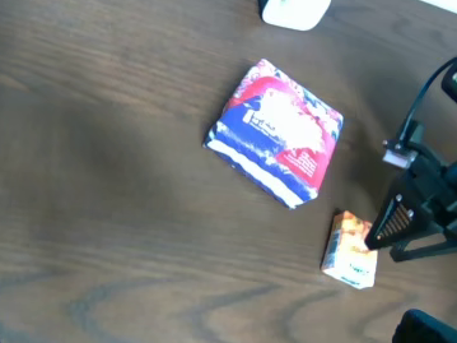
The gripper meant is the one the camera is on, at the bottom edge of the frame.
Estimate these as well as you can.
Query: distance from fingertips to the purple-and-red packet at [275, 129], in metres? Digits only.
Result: 0.392
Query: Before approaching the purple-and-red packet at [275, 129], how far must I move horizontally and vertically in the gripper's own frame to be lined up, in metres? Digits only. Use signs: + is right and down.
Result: [0.091, 0.076]
